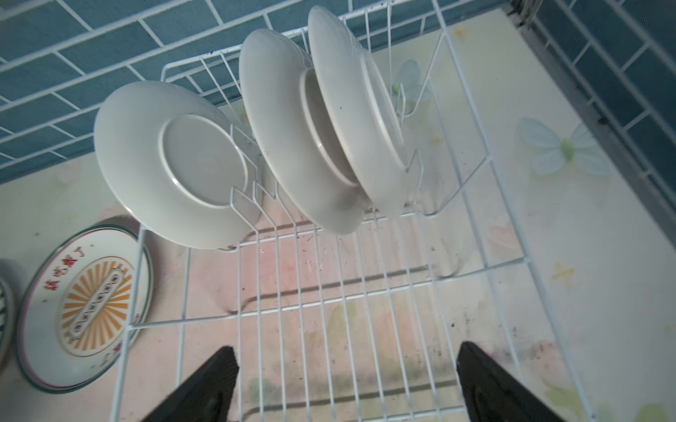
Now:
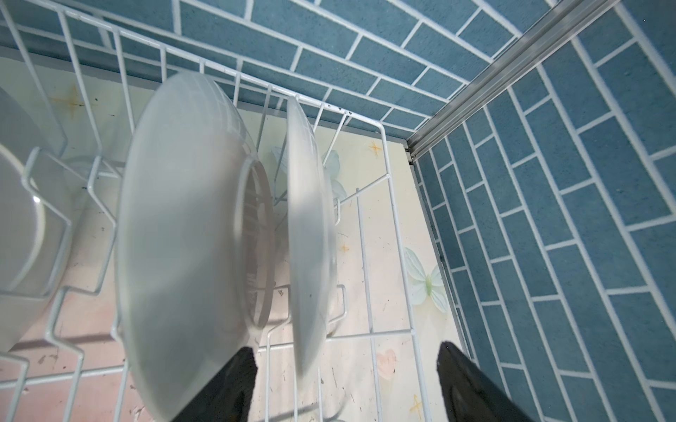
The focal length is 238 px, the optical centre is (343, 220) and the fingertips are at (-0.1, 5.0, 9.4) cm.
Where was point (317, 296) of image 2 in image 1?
[352, 111]
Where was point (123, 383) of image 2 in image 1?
[296, 246]
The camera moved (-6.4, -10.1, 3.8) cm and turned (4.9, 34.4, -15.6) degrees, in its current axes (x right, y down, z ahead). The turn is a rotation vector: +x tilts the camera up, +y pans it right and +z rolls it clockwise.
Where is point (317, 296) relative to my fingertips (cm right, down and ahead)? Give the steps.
Same point in image 1: (352, 111)
Lens distortion: small
With the camera's turn undone = (352, 111) rotated by (-4.9, -34.4, 15.6) degrees = (230, 109)
Shift in y = 109 − 296 = -187 px
Pixels from centre = 109 − 220 = -111 px
Depth = (focal length × move down − pixels from centre × move ahead) ÷ shift = (238 × (-10.1) − (-111) × 3.8) ÷ (-187) = (-2403.8 − (-421.8)) ÷ (-187) = -1982 ÷ (-187) = 10.6 cm
Right of the camera ≈ -1.2 cm
Down from the camera ≈ 3.1 cm
Offset = (right, down, depth) − fingertips = (-1.2, 3.1, 10.6) − (-0.1, 5.0, 9.4) = (-1.1, -1.9, 1.2) cm
Would closing now pinch that exact spot? no
